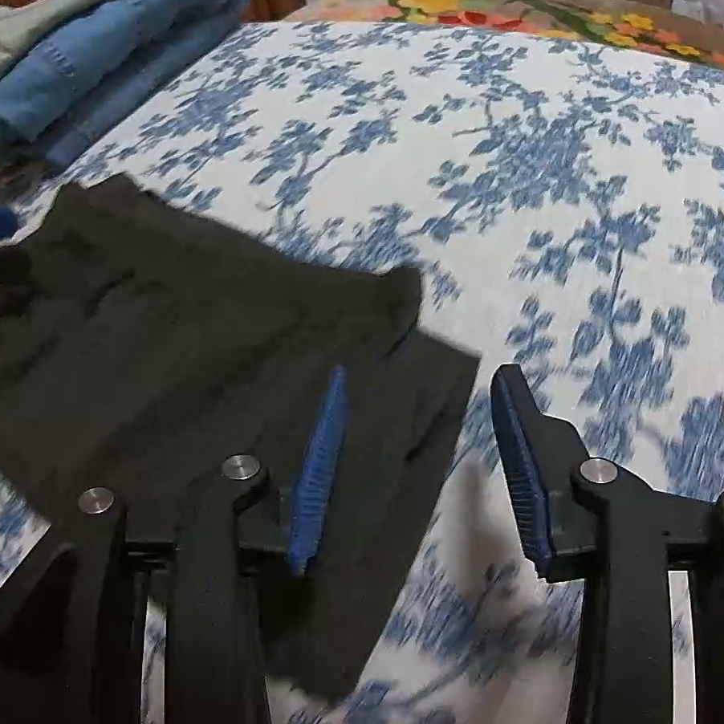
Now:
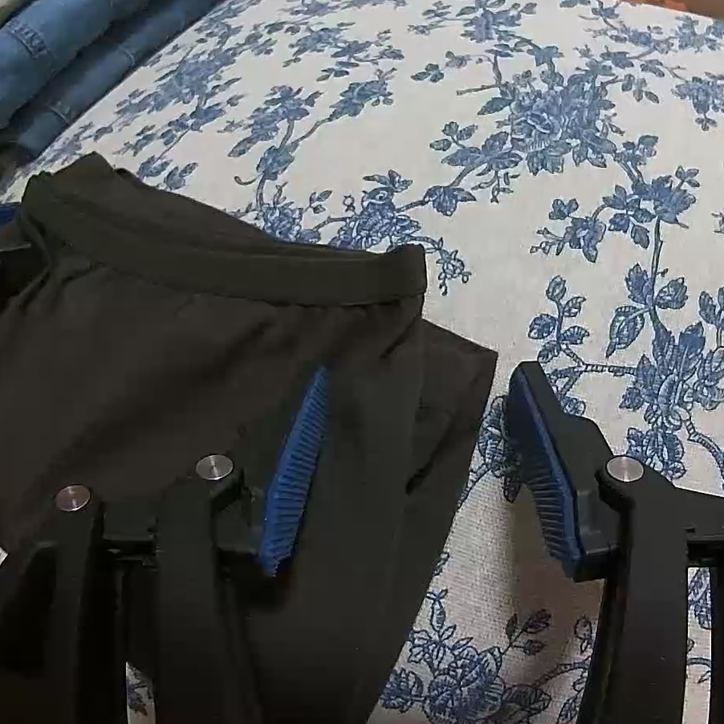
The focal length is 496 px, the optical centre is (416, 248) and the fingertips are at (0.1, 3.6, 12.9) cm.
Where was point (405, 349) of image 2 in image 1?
[405, 352]
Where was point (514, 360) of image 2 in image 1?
[494, 363]
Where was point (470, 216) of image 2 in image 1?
[461, 244]
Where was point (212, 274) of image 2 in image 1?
[241, 288]
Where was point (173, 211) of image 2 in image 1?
[201, 231]
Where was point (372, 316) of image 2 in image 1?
[376, 327]
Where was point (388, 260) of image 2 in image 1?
[390, 280]
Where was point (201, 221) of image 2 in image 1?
[226, 241]
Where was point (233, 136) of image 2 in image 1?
[254, 165]
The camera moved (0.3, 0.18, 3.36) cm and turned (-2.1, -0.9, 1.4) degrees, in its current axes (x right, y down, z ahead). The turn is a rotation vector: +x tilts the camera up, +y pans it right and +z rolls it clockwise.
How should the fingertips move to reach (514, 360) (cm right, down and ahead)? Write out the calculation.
In image 1: (494, 363)
Lens distortion: small
Corrected for the turn = (494, 363) rotated by (2.1, 0.9, -1.4) degrees = (504, 342)
Disparity in y = 342 - 360 = -18 px
Pixels from centre = 342 - 248 = 94 px
Depth = (focal length * move down - pixels from centre * move ahead) / disparity = (496 * 0.18 - 94 * 3.36) / (-18) = (89.28 - 315.84) / (-18) = -226.56 / (-18) = 12.6 cm
Right of the camera ≈ 2.6 cm
Down from the camera ≈ 3.0 cm
Offset = (right, down, depth) - fingertips = (2.6, 3.0, 12.6) - (0.1, 3.6, 12.9) = (2.5, -0.6, -0.3) cm
Is that point where the fingertips would close? maybe
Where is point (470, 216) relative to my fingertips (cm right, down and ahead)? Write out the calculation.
In image 1: (461, 244)
Lens distortion: small
Corrected for the turn = (461, 244) rotated by (2.1, 0.9, -1.4) degrees = (469, 225)
Disparity in y = 225 - 216 = 9 px, too small to triangulate
Estimated depth ≈ 17.3 cm
Right of the camera = (x - centre x) * depth / focal length = (470 - 416) * 17.3 / 496 = 1.9 cm
Down from the camera = (y - centre y) * depth / focal length = (216 - 248) * 17.3 / 496 = -1.1 cm
Offset = (right, down, depth) - fingertips = (1.9, -1.1, 17.3) - (0.1, 3.6, 12.9) = (1.8, -4.7, 4.4) cm
Is that point where the fingertips would close? no
